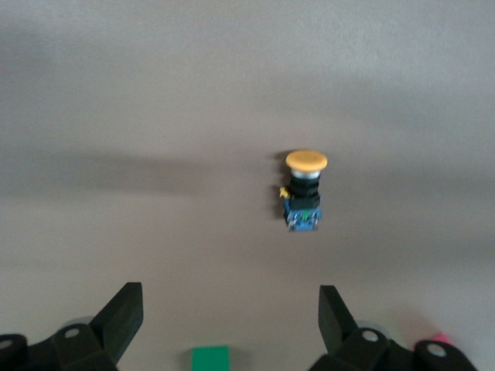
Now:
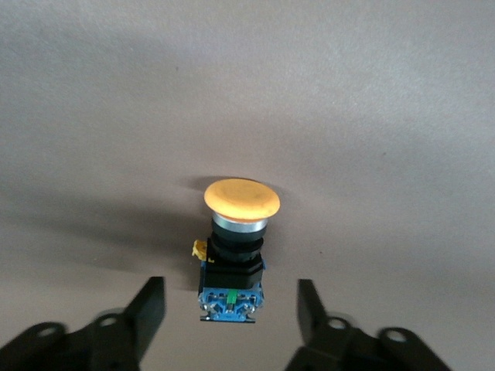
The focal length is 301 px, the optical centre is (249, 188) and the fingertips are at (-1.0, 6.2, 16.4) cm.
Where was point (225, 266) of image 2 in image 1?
[300, 198]
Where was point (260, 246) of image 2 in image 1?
[317, 185]
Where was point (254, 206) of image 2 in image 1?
[314, 163]
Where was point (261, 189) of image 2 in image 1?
[317, 154]
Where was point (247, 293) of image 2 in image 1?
[312, 212]
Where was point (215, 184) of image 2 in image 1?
[290, 154]
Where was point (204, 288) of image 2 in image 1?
[290, 212]
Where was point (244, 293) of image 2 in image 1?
[311, 212]
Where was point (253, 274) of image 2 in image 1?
[315, 201]
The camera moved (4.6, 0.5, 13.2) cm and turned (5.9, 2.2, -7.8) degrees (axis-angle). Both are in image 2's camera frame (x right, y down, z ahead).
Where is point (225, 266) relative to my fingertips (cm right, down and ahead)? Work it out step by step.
Same point in image 1: (300, 198)
Lens distortion: small
Corrected for the turn = (300, 198) rotated by (-5.9, -2.2, 7.8) degrees = (285, 235)
Shift in x = 285 - 225 = 60 px
Pixels from centre = 285 - 249 = 36 px
Depth = (focal length * move right - pixels from centre * move ahead) / shift = (301 * 4.6 - 36 * 13.2) / 60 = (1384.6 - 475.2) / 60 = 909.4 / 60 = 15.2 cm
Right of the camera = (x - centre x) * depth / focal length = (225 - 249) * 15.2 / 301 = -1.2 cm
Down from the camera = (y - centre y) * depth / focal length = (266 - 188) * 15.2 / 301 = 3.9 cm
Offset = (right, down, depth) - fingertips = (-1.2, 3.9, 15.2) - (-1.0, 6.2, 16.4) = (-0.2, -2.3, -1.2) cm
Would the fingertips close on that exact spot? no
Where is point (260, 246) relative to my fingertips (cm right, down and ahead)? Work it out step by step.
Same point in image 1: (317, 185)
Lens distortion: small
Corrected for the turn = (317, 185) rotated by (-5.9, -2.2, 7.8) degrees = (303, 224)
Shift in x = 303 - 260 = 43 px
Pixels from centre = 303 - 249 = 54 px
Depth = (focal length * move right - pixels from centre * move ahead) / shift = (301 * 4.6 - 54 * 13.2) / 43 = (1384.6 - 712.8) / 43 = 671.8 / 43 = 15.6 cm
Right of the camera = (x - centre x) * depth / focal length = (260 - 249) * 15.6 / 301 = 0.6 cm
Down from the camera = (y - centre y) * depth / focal length = (246 - 188) * 15.6 / 301 = 3.0 cm
Offset = (right, down, depth) - fingertips = (0.6, 3.0, 15.6) - (-1.0, 6.2, 16.4) = (1.6, -3.2, -0.8) cm
Would the fingertips close on that exact spot? no
